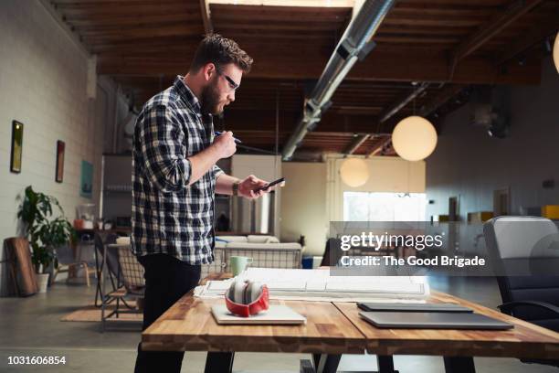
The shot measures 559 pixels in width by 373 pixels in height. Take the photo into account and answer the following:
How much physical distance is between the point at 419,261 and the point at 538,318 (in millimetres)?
1099

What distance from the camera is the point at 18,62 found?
23.0 ft

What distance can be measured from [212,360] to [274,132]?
14139 millimetres

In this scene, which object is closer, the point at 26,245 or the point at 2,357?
the point at 2,357

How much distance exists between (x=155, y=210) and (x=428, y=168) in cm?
1482

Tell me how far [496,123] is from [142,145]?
10033mm

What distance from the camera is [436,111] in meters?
14.7

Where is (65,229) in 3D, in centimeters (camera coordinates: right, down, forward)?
(-304, 60, 891)

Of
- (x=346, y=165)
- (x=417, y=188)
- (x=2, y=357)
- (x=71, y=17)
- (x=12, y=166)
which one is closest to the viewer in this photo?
(x=2, y=357)

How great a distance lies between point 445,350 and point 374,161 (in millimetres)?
20365

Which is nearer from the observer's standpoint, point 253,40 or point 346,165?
point 253,40

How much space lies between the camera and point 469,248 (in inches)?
491

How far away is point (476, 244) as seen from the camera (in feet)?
37.5

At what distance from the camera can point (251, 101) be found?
13.5 meters

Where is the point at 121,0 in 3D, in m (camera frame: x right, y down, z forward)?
(-1.89, -2.22, 7.50)

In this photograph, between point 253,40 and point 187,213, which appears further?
point 253,40

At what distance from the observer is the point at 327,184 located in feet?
68.8

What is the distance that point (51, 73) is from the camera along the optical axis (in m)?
8.21

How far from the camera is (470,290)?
8562 millimetres

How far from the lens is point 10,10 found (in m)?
6.68

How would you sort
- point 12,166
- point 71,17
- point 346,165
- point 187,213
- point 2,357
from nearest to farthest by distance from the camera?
1. point 187,213
2. point 2,357
3. point 12,166
4. point 71,17
5. point 346,165

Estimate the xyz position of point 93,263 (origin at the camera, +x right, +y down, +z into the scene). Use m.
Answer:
(-2.94, 1.22, 9.93)

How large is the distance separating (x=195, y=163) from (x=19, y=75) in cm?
627
